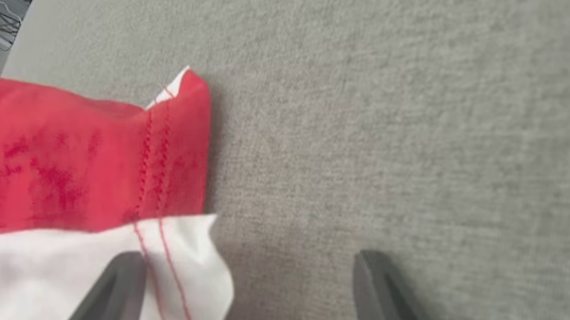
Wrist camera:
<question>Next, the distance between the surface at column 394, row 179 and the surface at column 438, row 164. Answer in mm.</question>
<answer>10 mm</answer>
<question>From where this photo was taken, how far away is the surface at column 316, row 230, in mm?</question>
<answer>123 mm</answer>
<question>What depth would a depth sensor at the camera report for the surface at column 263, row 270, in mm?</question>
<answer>130 mm</answer>
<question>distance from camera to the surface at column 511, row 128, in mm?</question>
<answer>97 mm</answer>
